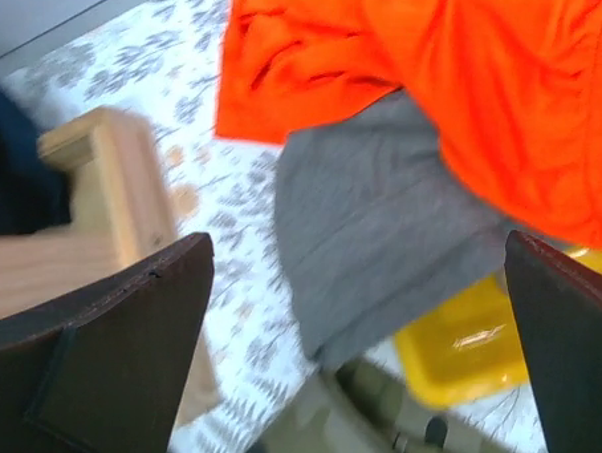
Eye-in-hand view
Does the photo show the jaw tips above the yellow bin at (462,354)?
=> yes
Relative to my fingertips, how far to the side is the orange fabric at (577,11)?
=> 10.7 centimeters right
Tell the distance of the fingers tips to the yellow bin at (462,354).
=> ~20.8 centimeters
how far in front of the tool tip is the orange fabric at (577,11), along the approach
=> ~14.8 centimeters
